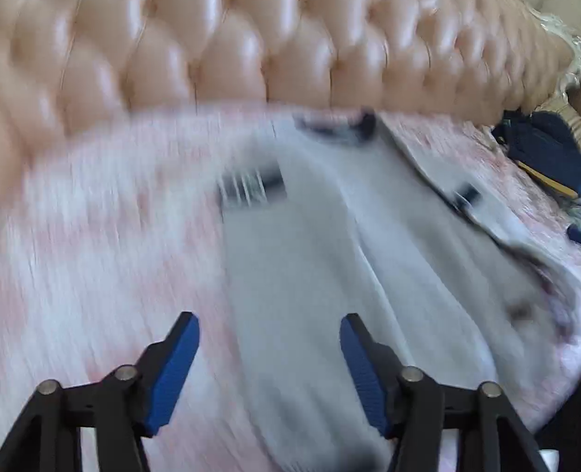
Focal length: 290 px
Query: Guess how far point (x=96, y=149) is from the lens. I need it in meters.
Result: 0.299 m
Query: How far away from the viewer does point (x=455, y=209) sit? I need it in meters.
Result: 0.339 m
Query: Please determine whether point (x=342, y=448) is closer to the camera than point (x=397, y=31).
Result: yep
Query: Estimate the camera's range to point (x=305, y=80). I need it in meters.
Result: 0.482 m
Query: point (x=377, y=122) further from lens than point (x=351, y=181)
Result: yep
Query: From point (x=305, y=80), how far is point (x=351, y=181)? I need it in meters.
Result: 0.279 m
